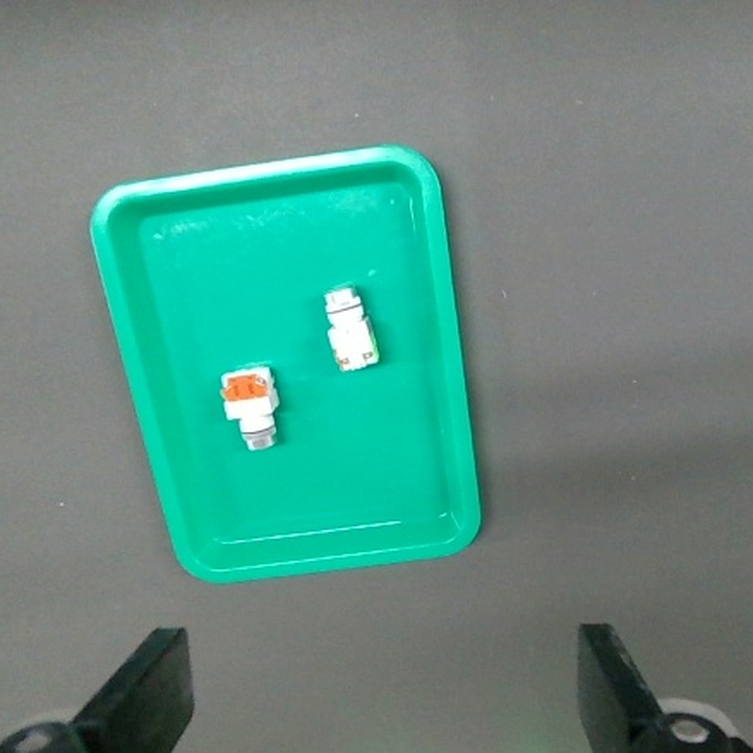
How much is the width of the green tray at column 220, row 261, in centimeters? Best guess: 26.0 centimeters.
